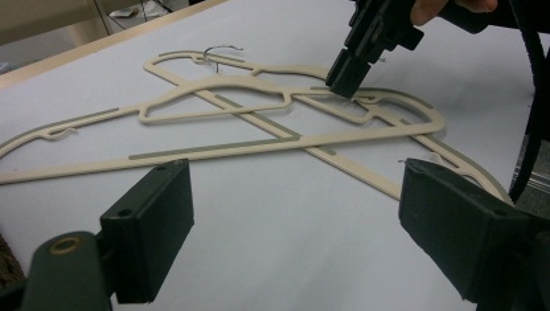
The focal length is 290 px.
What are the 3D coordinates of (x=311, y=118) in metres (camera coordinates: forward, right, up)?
(0.287, 0.036, 0.037)

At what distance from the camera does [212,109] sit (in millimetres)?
300

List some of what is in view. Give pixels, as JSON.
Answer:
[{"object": "hangers", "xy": [258, 115]}]

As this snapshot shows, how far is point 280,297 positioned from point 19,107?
1.120ft

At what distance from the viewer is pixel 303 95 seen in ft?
1.018

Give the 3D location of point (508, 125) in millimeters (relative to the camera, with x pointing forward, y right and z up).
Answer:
(277, 226, 29)

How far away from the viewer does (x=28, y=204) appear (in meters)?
0.218

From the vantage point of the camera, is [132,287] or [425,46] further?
[425,46]

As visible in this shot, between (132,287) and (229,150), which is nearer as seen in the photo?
(132,287)

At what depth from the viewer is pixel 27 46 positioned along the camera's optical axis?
5.500 ft

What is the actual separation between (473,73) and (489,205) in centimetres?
35.2

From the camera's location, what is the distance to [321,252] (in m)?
0.188

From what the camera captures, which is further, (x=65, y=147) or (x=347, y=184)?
(x=65, y=147)

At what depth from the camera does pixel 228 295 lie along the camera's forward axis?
169 mm

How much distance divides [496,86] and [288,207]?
0.952ft

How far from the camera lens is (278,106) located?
0.969 ft

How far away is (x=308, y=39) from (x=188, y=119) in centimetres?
23.0

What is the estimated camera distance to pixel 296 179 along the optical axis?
232mm
